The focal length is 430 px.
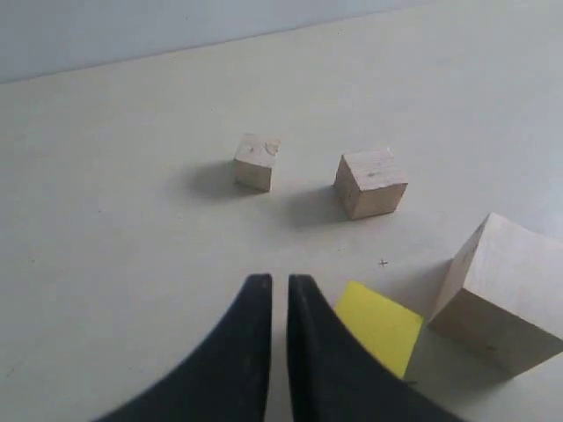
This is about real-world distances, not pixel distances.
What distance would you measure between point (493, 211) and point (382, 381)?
1.437 feet

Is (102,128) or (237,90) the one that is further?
(237,90)

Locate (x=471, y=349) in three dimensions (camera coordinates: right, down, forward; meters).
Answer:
(0.158, 0.130, 0.360)

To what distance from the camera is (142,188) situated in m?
0.448

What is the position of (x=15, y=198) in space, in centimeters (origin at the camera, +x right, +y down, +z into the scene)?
(-26.0, 0.6, 43.1)

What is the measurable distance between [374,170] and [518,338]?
0.182 m

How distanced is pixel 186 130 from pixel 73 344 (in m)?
0.254

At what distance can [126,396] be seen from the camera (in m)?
0.327

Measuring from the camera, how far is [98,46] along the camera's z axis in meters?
0.551

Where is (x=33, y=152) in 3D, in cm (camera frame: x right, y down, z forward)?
(-26.4, -4.2, 46.9)

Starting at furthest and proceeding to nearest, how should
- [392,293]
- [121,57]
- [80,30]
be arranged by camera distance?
[121,57] > [80,30] > [392,293]

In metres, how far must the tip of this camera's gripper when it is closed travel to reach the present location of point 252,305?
0.026

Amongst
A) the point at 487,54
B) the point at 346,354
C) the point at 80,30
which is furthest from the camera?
the point at 487,54

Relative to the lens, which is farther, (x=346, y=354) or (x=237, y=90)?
(x=237, y=90)

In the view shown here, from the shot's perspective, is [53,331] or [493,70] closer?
[53,331]

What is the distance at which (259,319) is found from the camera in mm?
91

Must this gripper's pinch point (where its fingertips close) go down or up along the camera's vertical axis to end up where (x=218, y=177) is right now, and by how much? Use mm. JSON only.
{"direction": "up", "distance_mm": 48}

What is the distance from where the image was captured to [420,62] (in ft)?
2.004

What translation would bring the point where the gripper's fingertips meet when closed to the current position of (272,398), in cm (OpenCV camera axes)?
(-0.8, 12.6, 21.3)

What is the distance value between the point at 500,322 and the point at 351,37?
0.461m

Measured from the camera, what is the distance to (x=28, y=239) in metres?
0.403

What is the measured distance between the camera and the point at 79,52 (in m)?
0.548

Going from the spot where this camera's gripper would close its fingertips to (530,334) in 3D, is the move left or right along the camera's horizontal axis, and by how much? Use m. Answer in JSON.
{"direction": "right", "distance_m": 0.174}

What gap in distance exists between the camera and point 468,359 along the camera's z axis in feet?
1.183

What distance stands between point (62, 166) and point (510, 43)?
63.8cm

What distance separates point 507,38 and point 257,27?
14.94 inches

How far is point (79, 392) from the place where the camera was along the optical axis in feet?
1.071
